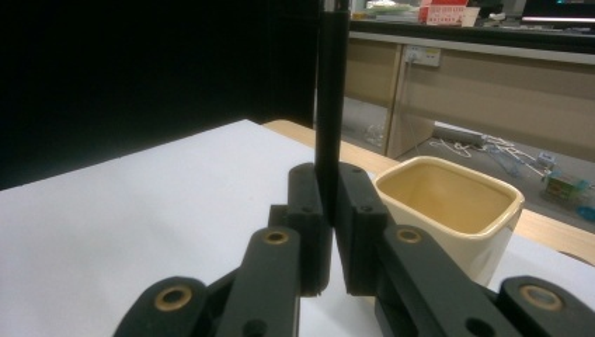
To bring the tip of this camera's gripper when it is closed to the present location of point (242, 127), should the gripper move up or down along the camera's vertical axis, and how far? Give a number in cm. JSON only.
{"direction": "up", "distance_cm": 8.6}

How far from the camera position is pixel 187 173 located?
44.1 centimetres

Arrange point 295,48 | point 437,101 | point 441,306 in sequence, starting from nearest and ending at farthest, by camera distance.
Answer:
1. point 441,306
2. point 295,48
3. point 437,101

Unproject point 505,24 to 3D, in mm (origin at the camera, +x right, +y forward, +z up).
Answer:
(1015, 1472, 699)

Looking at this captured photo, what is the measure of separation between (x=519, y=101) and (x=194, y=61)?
127.2 cm

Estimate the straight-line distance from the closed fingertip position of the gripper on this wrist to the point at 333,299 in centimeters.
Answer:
17.8

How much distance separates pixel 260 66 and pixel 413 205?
1125mm

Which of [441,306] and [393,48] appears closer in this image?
[441,306]

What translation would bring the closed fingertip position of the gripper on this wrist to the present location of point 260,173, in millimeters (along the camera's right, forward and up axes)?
(-62, 330, -1)

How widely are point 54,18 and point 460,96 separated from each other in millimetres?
1458

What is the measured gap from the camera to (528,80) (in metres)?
1.193

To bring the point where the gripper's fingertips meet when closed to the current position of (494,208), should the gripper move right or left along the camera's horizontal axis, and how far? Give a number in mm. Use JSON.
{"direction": "right", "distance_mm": 132}

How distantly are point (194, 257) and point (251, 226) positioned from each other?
69mm

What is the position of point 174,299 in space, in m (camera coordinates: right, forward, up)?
(-0.023, 0.057, -0.025)

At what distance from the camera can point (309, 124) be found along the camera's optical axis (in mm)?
1396

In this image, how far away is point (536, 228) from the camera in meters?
0.367

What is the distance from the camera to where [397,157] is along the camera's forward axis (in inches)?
71.26

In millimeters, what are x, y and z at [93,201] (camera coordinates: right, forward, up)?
(-255, 379, -42)

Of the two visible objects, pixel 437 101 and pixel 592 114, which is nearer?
pixel 592 114

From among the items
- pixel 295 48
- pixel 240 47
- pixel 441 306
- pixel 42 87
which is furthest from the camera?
pixel 295 48

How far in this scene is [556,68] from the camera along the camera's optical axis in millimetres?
1126

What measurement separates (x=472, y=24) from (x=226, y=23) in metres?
1.232

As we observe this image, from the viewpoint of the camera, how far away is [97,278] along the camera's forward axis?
0.276 metres

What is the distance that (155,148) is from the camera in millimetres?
509

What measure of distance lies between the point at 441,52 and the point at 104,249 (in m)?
1.466

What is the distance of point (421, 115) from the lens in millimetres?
1544

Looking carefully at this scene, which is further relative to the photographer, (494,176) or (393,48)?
(494,176)
